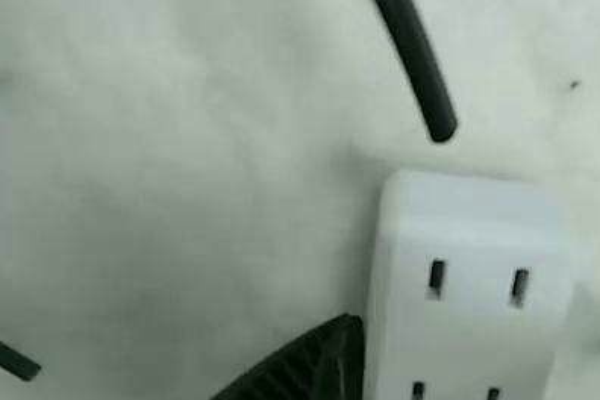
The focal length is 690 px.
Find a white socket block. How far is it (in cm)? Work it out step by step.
Location: (467, 325)
Opposite edges: (368, 318), (557, 340)
Size in pixels = √((557 − 368)² + (340 − 318)²) = 190 px
True size ≈ 3.6 cm
Distance = focal length × true size / size in pixels = 690 × 3.6 / 190 = 13.1 cm
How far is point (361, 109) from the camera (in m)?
0.139
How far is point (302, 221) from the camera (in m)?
0.151
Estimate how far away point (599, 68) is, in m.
0.130
